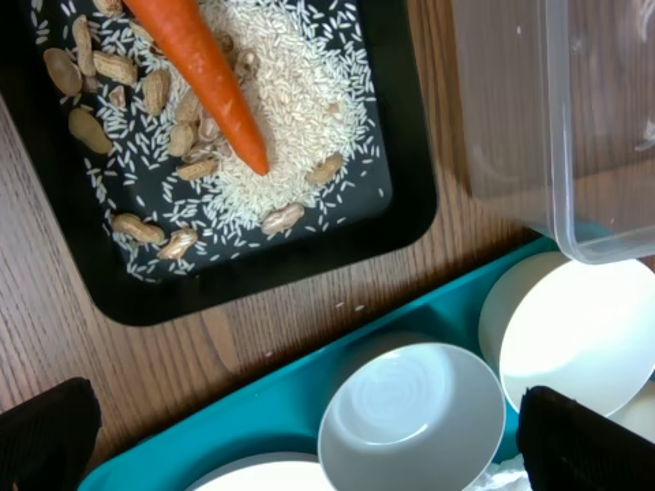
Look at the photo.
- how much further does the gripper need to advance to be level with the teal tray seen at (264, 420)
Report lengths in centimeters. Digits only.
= 15
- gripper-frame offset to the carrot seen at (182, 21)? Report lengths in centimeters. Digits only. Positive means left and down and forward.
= [6, -8, 15]
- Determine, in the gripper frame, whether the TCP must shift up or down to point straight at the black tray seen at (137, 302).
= down
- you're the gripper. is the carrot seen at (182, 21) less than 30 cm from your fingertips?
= Yep.
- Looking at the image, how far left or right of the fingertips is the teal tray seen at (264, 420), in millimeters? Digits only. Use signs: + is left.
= 30
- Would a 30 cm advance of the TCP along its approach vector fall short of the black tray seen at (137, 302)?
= Nope.
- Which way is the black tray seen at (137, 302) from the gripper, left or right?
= left
